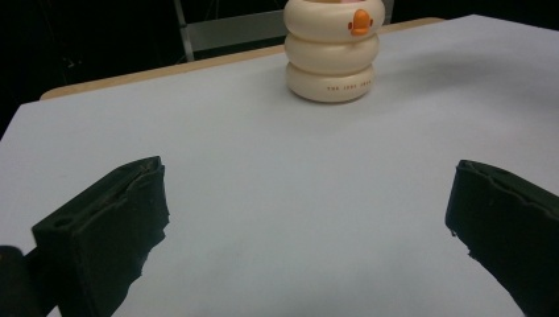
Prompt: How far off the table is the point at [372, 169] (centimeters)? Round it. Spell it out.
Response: Zero centimetres.

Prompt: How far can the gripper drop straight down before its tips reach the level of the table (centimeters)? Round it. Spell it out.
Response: Eight centimetres.

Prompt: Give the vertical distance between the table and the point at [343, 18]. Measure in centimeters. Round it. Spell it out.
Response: Nine centimetres.

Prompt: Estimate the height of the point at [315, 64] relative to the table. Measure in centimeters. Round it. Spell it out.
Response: Five centimetres.

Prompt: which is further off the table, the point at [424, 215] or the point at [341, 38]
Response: The point at [341, 38].

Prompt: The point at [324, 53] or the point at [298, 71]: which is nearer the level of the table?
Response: The point at [298, 71].

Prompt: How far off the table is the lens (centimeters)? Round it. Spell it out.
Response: Fifteen centimetres.

